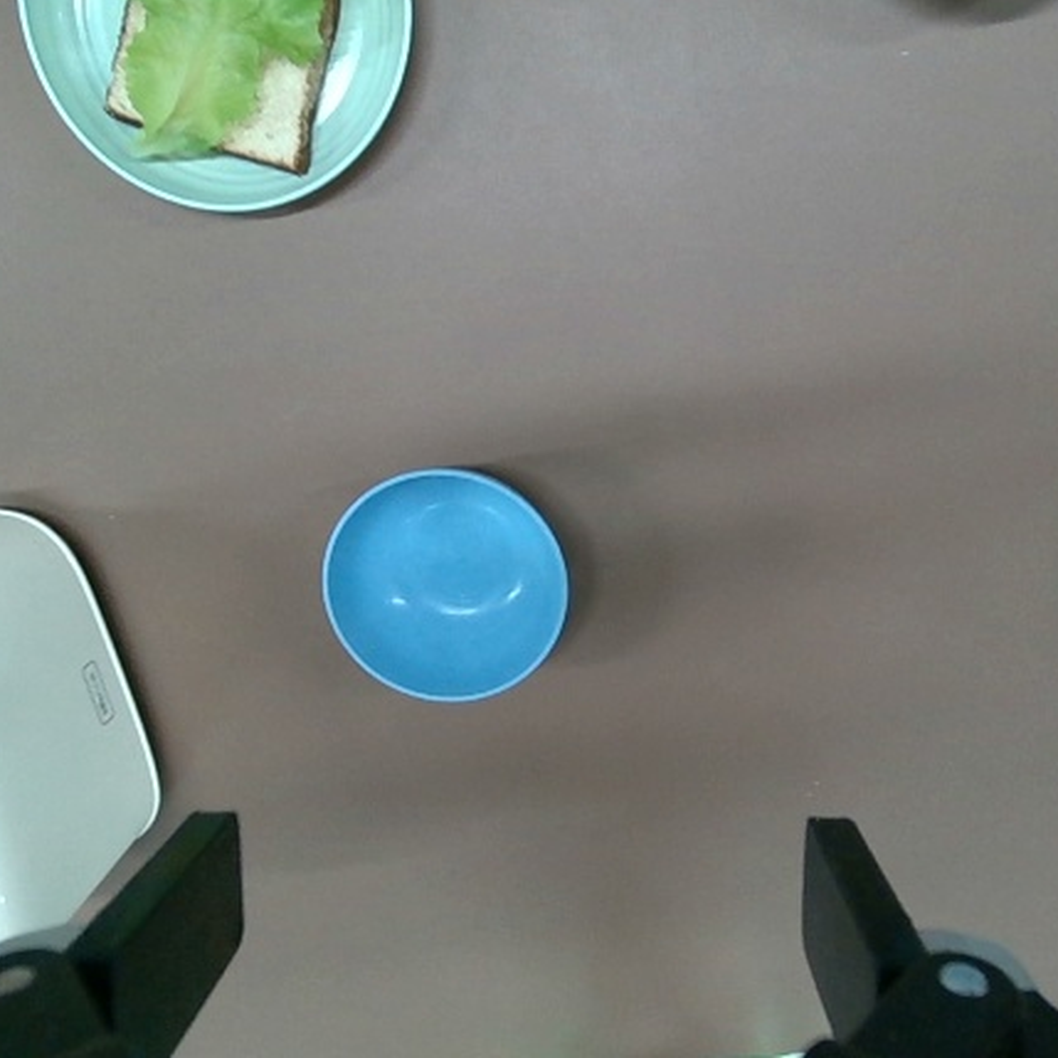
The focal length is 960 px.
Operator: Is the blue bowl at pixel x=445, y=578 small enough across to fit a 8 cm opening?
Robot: No
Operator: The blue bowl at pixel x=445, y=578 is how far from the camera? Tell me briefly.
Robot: Looking through the camera, the blue bowl at pixel x=445, y=578 is about 56.9 cm away.
